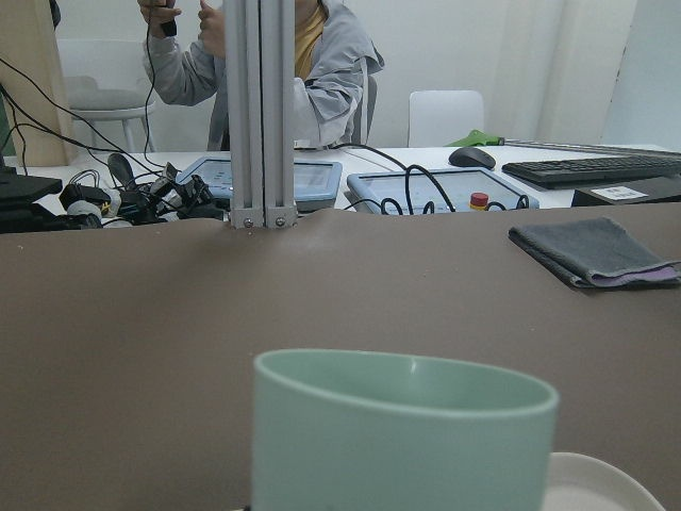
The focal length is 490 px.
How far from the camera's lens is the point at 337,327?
1.214ft

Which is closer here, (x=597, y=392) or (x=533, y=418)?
(x=533, y=418)

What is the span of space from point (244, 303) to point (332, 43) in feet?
3.24

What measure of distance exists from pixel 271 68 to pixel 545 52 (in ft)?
6.88

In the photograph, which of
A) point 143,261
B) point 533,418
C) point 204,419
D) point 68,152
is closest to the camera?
point 533,418

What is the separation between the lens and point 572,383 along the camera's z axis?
1.065 ft

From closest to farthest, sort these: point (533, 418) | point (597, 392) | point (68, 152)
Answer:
point (533, 418) → point (597, 392) → point (68, 152)

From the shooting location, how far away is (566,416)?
0.30m

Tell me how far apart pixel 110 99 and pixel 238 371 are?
1.91 m

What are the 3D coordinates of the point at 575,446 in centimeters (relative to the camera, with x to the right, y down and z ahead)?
(13.1, 10.5, 27.7)

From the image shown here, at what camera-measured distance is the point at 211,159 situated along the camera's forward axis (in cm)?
101.3

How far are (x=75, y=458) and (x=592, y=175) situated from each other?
106.5 cm

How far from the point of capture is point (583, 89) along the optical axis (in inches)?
79.38

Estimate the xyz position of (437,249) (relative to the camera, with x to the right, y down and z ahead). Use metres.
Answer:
(0.098, -0.009, 0.499)

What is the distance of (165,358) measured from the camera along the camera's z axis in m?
0.33

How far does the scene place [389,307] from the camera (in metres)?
0.40

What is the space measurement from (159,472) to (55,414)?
0.261 feet

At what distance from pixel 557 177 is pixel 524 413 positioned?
3.184 feet

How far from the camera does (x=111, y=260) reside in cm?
44.9

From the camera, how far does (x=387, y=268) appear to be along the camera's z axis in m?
0.46

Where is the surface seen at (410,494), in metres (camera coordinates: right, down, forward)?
(0.014, 0.047, 0.099)

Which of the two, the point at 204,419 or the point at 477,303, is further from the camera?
the point at 477,303
